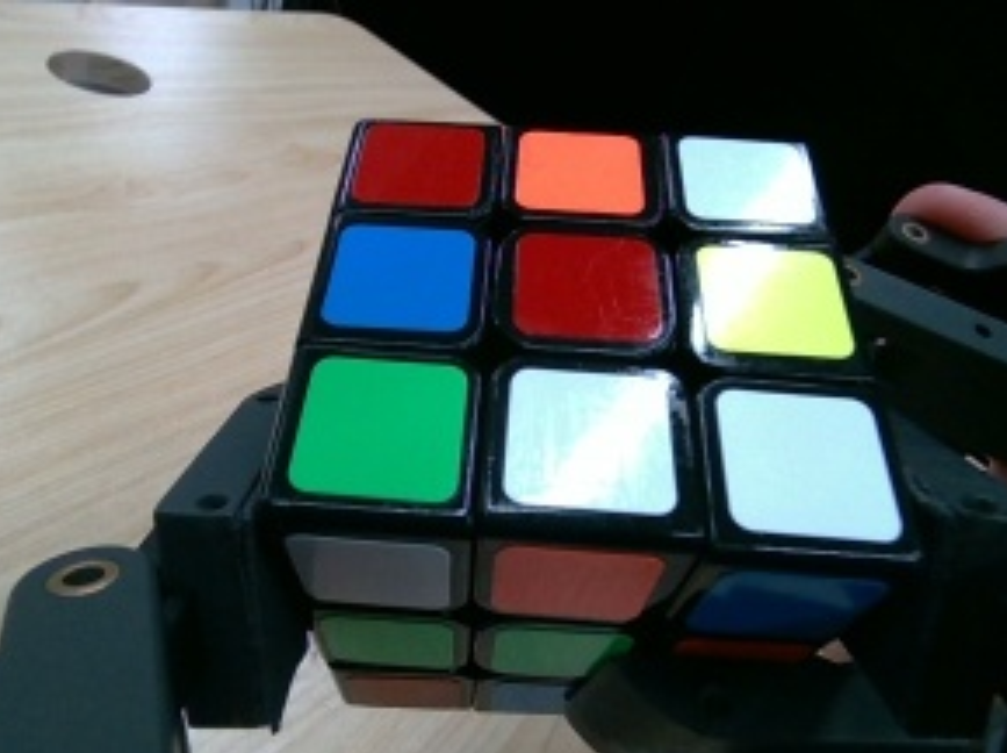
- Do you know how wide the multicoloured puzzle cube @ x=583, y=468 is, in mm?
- Probably around 56 mm.
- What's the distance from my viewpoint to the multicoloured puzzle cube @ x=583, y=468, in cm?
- Approximately 7 cm.
